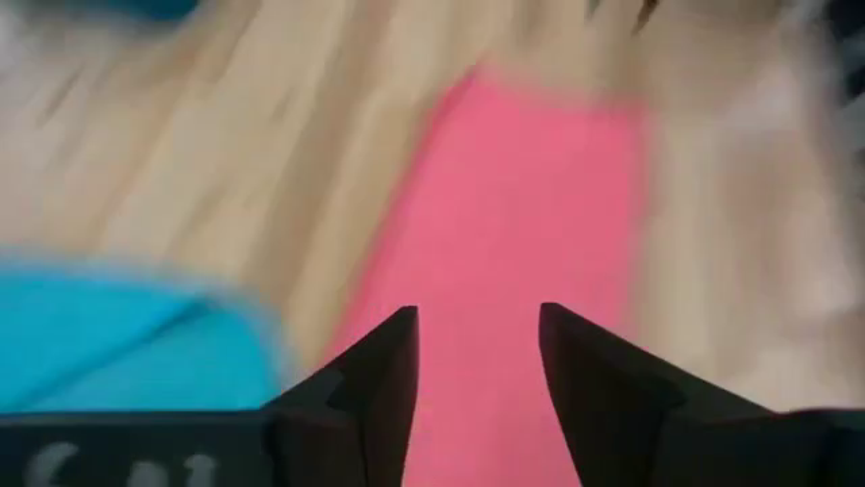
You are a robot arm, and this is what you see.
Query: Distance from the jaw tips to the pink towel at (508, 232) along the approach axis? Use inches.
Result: 6.6 inches
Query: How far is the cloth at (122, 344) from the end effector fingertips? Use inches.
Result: 8.4 inches
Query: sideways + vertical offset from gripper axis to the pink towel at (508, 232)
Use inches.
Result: right 1.4 inches and down 1.2 inches
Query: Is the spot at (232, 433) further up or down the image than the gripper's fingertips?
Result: down
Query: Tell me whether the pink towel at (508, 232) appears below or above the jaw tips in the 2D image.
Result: above
